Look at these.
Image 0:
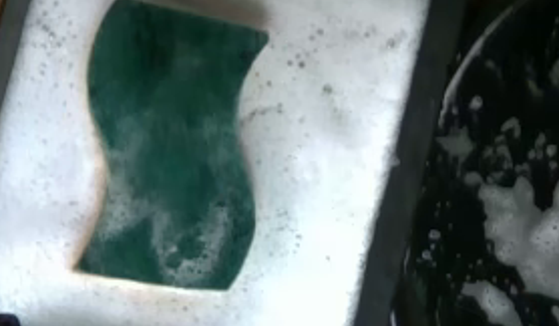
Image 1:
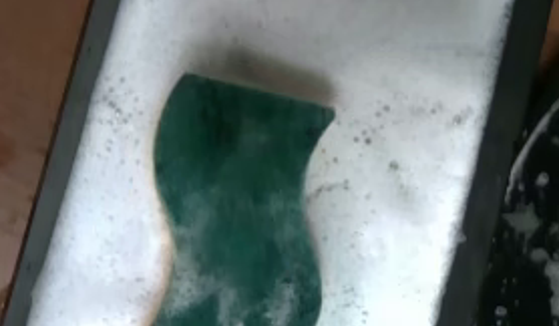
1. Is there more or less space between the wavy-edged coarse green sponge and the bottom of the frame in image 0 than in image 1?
More
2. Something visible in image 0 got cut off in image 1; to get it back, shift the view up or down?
Down
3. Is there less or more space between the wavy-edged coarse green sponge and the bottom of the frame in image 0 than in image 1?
More
